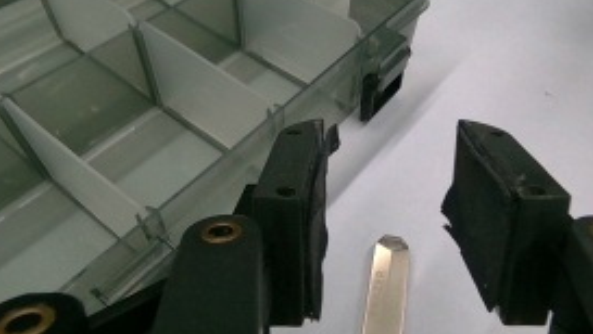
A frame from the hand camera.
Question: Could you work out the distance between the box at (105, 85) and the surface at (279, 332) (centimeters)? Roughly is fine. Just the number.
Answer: 10

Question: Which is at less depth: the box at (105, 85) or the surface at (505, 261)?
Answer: surface at (505, 261)

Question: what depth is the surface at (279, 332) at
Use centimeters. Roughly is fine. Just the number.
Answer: 15

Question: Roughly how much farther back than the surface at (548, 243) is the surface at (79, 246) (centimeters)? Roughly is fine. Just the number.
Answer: 9

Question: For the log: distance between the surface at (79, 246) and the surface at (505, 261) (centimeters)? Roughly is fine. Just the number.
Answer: 14

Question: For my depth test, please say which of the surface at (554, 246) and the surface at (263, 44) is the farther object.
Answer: surface at (263, 44)

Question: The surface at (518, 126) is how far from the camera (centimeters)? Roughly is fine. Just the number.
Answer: 20

